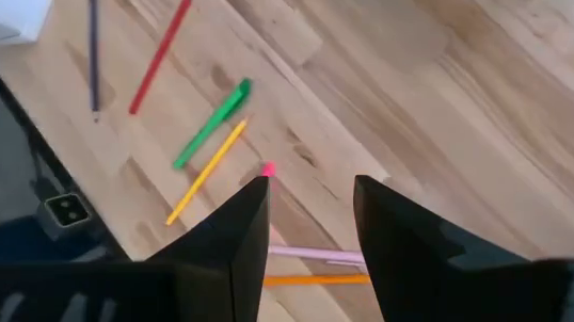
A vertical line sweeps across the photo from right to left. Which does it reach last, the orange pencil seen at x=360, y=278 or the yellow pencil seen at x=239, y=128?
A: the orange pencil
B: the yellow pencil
B
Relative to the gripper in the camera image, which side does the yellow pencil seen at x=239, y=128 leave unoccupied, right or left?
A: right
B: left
A
